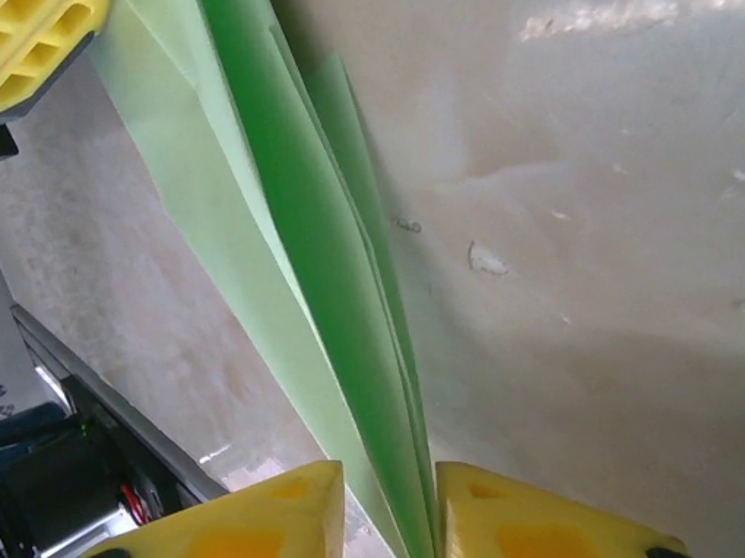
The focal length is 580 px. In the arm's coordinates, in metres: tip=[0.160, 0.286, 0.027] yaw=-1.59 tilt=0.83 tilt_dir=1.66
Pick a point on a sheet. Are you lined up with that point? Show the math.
Sheet: at (314, 251)
Going straight down, the gripper lands at: (407, 475)
Offset right in the image: about -0.030 m
Offset up in the image: about 0.029 m
Image right, in the arm's axes = (cos(yaw), sin(yaw)) = (cos(-1.59), sin(-1.59)) = (-0.019, -1.000)
Image up, in the arm's axes = (-sin(yaw), cos(yaw)) = (1.000, -0.019)
Move = offset right * image right + offset up * image up = -0.030 * (-0.019, -1.000) + 0.029 * (1.000, -0.019) = (0.030, 0.029) m
New position = tip + move = (0.160, 0.286) + (0.030, 0.029) = (0.190, 0.315) m
Distance to move = sqrt(0.030^2 + 0.029^2) = 0.042 m
Lined up (within 0.02 m)? 0.042 >= 0.02, so no
